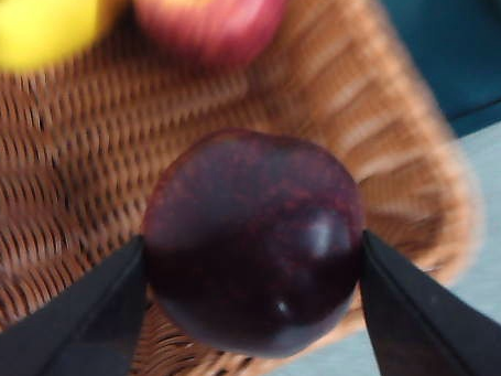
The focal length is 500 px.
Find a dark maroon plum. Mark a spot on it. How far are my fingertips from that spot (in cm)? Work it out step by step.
Where the fingertips would meet: at (258, 247), depth ≈ 12.3 cm
Dark maroon plum: at (254, 219), depth ≈ 10.9 cm
Ahead = object depth − fingertip depth = 10.9 − 12.3 = -1.4 cm
Right of the fingertips ≈ -0.1 cm
Down from the fingertips ≈ -1.0 cm
Distance = √(ahead² + right² + down²) = √((-1.4)² + (-0.1)² + (-1.0)²) = 1.7 cm
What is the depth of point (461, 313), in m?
0.08
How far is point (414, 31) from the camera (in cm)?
28.6
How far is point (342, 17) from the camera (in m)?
0.22
